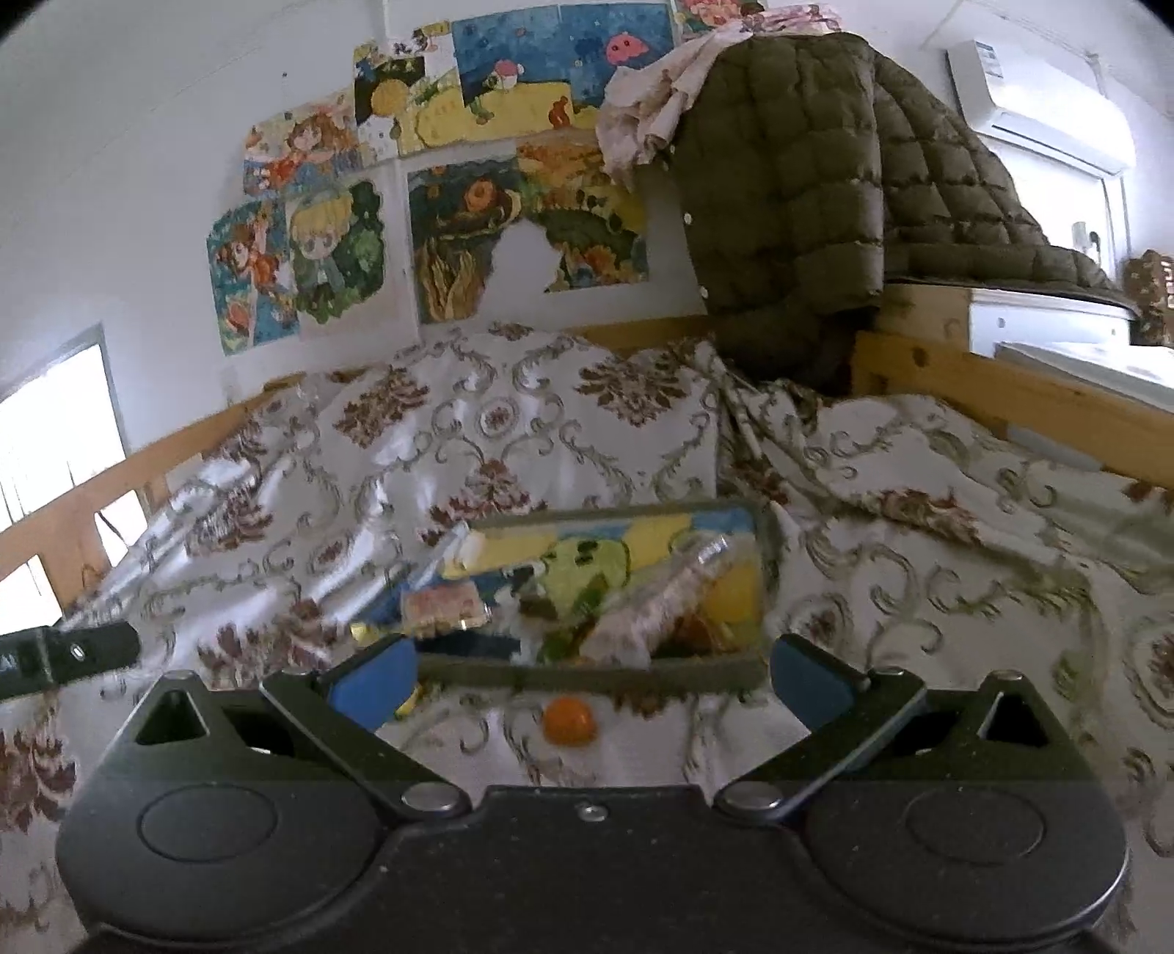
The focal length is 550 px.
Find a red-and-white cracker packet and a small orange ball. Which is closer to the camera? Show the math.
Red-and-white cracker packet: at (445, 607), depth ≈ 47.8 cm
Small orange ball: at (569, 721), depth ≈ 35.9 cm
Comparison: 35.9 < 47.8
Closer: small orange ball
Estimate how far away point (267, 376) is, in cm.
120.2
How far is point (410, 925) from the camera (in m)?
0.04
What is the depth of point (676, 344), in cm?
107.1
